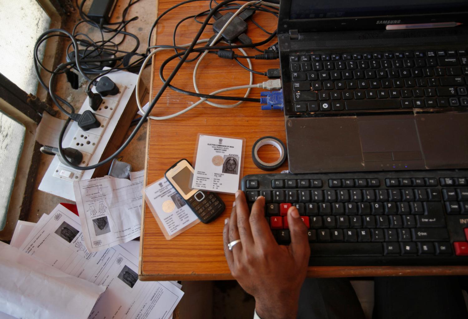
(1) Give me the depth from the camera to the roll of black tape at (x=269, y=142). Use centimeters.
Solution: 45.3 centimeters
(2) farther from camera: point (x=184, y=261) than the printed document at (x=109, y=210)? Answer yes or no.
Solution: No
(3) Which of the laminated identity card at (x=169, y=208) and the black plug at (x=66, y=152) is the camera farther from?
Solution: The black plug
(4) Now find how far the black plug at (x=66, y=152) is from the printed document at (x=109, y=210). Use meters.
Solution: 0.124 meters
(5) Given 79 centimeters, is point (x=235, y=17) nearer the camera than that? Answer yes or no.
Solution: Yes
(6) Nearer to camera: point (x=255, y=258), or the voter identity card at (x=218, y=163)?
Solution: Point (x=255, y=258)
